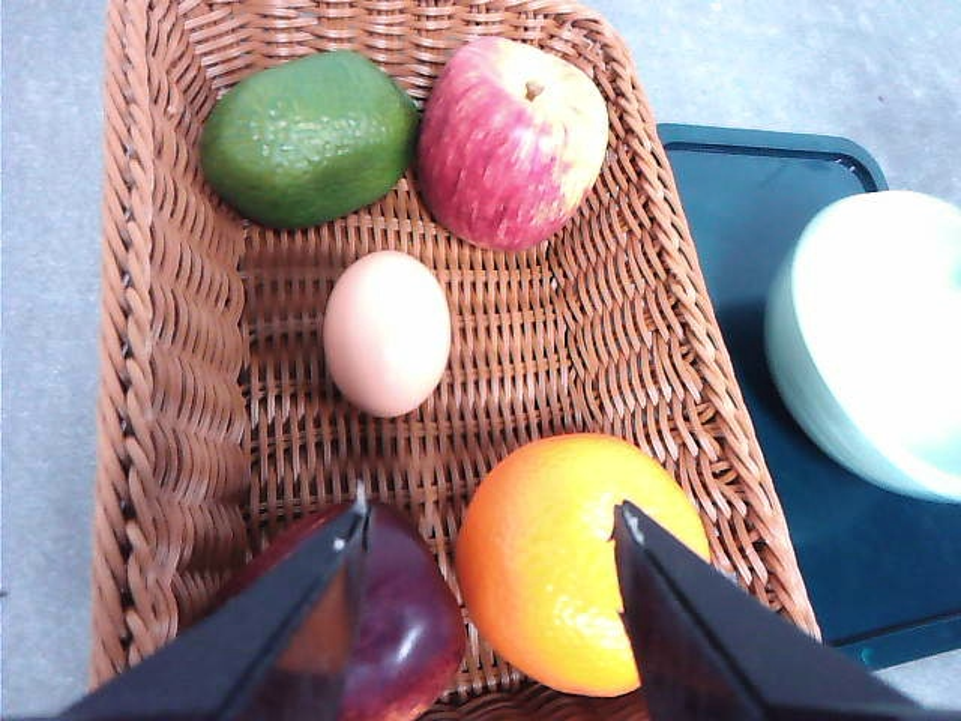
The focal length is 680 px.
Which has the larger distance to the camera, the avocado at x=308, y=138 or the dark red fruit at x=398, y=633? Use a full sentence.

Of the avocado at x=308, y=138 and the dark red fruit at x=398, y=633, the more distant from the viewpoint is the avocado.

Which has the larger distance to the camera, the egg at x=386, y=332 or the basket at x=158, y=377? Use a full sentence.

Of the egg at x=386, y=332 and the basket at x=158, y=377, the more distant from the viewpoint is the egg.

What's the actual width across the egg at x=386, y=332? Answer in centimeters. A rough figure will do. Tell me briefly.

Measured across, the egg at x=386, y=332 comes to 4 cm.

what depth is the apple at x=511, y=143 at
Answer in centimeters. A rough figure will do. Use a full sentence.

Measured from the camera, the apple at x=511, y=143 is 24 cm away.

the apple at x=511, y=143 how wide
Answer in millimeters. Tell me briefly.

Width-wise, the apple at x=511, y=143 comes in at 68 mm.

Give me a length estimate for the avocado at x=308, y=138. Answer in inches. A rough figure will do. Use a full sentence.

The maximum extent of the avocado at x=308, y=138 is roughly 3 in.

